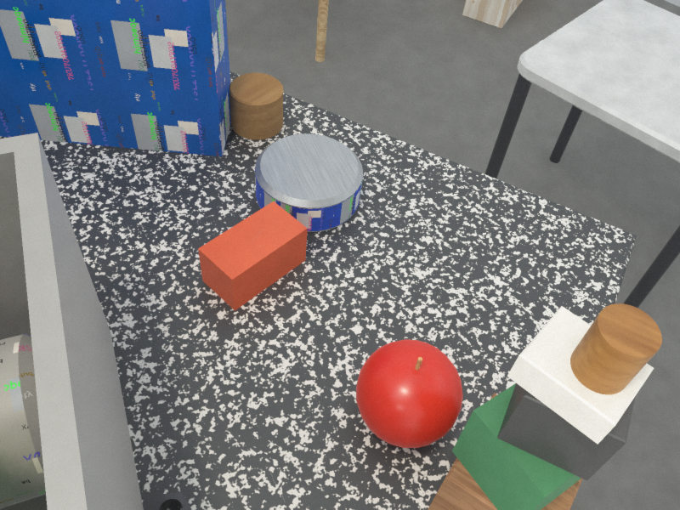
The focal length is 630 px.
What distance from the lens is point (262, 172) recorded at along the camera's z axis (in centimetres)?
48.4

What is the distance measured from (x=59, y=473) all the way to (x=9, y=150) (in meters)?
0.159

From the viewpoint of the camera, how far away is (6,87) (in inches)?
19.60

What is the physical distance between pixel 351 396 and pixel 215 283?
0.405 ft

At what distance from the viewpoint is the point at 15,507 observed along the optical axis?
1.131 feet

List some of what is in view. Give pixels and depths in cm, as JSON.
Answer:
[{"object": "can", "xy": [310, 179], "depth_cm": 48.3}, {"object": "cylinder", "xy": [256, 105], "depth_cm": 53.1}, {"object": "block", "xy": [253, 254], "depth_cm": 43.0}]

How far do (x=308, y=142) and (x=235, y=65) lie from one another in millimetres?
1452

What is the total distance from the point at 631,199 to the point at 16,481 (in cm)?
161.5

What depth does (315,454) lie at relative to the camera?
0.380 meters

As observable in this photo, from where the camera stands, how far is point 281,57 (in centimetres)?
190.3

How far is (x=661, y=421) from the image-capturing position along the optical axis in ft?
3.985

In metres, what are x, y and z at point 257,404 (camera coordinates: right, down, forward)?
(-0.052, 0.094, 0.398)

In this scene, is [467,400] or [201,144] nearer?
[467,400]

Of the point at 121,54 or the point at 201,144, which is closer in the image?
the point at 121,54

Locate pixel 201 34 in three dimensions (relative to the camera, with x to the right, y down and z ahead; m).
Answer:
(-0.100, -0.159, 0.454)

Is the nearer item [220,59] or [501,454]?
[501,454]

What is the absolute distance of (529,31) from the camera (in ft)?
6.943

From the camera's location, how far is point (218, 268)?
0.421 metres
